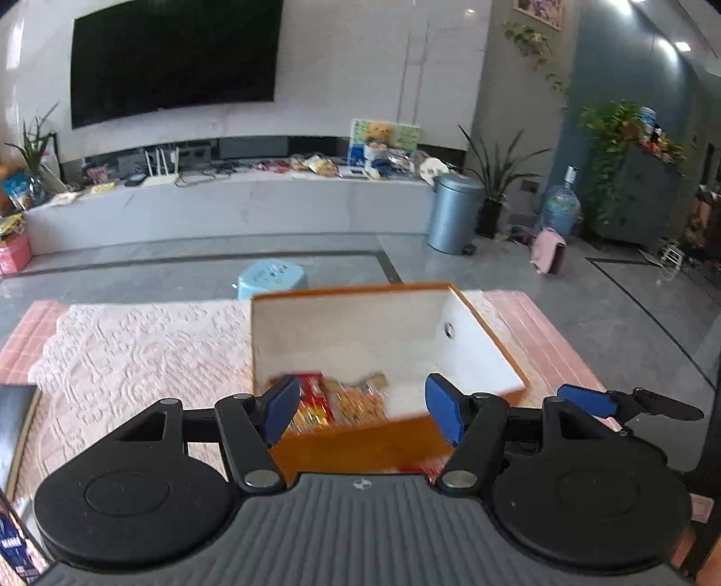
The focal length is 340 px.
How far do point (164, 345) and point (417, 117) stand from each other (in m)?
1.79

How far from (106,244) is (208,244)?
668 mm

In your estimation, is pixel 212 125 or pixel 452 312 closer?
pixel 452 312

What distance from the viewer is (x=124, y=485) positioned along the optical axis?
0.05 meters

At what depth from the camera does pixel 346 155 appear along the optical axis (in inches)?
72.05

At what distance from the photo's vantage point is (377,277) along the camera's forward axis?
58.42 inches

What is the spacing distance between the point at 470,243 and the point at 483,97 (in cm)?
94.9

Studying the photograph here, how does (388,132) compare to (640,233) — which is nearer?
(388,132)

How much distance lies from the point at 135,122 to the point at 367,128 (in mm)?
1322

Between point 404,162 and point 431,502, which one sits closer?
point 431,502

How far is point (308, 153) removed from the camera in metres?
1.79

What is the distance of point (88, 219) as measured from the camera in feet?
4.46

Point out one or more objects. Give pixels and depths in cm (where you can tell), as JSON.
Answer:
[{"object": "grey bin", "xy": [453, 212], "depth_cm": 161.6}, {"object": "long TV bench", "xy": [226, 203], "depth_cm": 155.2}, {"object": "red bag", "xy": [310, 396], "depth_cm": 39.9}, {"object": "dark book", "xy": [14, 414]}, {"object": "blue stool", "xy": [271, 277], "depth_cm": 112.6}, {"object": "yellow bag", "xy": [361, 400], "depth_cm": 41.2}]

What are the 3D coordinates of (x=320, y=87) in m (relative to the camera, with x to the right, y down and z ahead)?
(-0.217, -1.127, 1.506)

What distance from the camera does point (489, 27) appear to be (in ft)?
4.60

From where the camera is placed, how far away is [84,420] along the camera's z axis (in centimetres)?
33.1

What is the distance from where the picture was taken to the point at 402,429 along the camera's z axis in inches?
11.81

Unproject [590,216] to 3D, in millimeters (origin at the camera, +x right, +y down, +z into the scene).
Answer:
(1845, -679, 2179)
